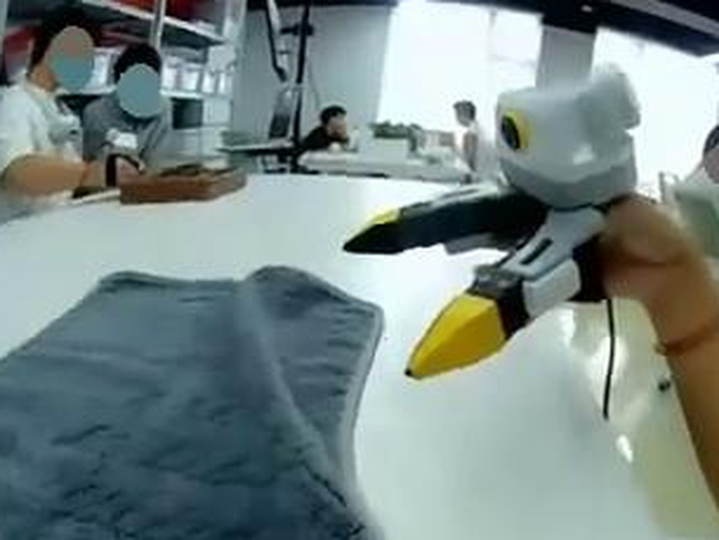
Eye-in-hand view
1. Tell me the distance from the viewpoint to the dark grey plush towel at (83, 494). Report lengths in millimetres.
Close to 197 mm.
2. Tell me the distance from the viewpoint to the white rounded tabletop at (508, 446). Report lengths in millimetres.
Close to 257 mm.
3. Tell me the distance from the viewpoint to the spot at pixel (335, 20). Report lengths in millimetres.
Close to 5622 mm.
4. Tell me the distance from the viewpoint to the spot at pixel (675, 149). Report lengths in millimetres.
Close to 5182 mm.
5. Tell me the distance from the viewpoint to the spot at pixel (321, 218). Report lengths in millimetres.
Close to 946 mm.
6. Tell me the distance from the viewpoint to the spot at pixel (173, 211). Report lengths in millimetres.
Close to 1017 mm.
